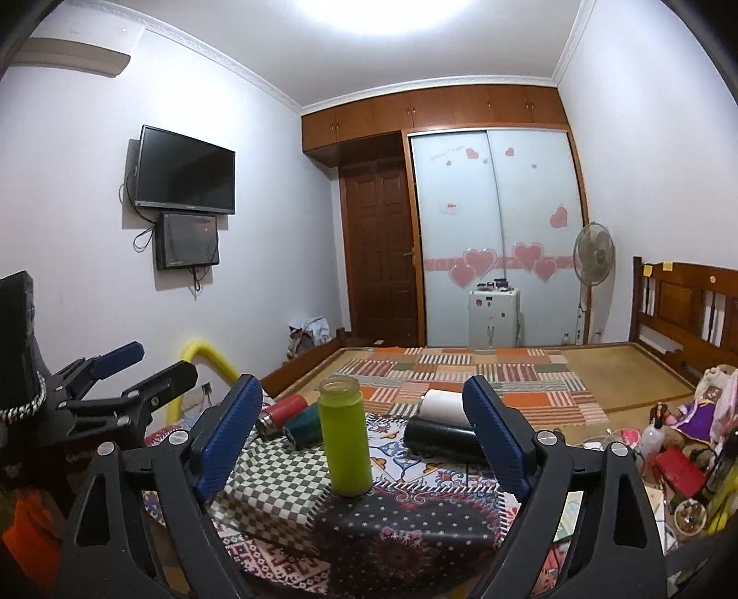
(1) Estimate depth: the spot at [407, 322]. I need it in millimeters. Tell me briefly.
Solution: Seen from the camera, the spot at [407, 322] lies at a depth of 3090mm.
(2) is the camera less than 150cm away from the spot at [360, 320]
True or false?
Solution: False
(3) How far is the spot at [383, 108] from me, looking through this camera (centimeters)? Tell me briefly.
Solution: The camera sees the spot at [383, 108] at a depth of 216.1cm.
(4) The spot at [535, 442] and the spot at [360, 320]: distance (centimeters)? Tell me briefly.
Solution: Taking depth into account, the spot at [535, 442] and the spot at [360, 320] are 323.2cm apart.
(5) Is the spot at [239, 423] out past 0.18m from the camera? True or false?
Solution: False
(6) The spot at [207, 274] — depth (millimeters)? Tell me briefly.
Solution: Relative to the camera, the spot at [207, 274] sits at a depth of 1495mm.
